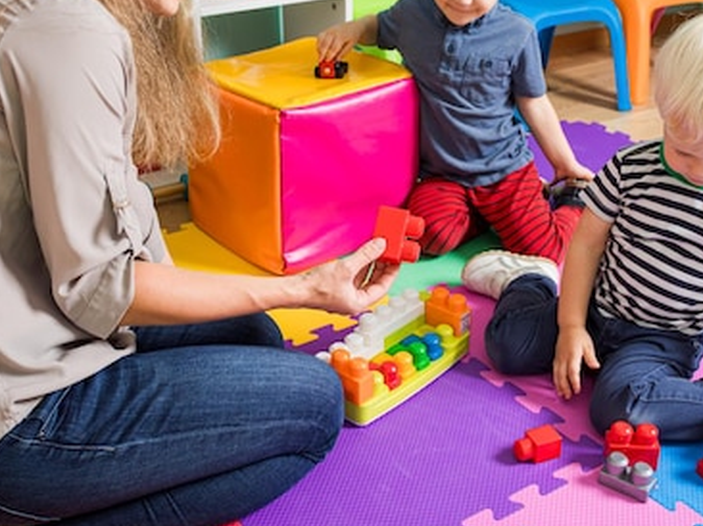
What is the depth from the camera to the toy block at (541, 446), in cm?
134.5
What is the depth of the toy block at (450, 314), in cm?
160.3
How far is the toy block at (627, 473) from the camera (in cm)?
128.1
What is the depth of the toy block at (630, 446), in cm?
131.3
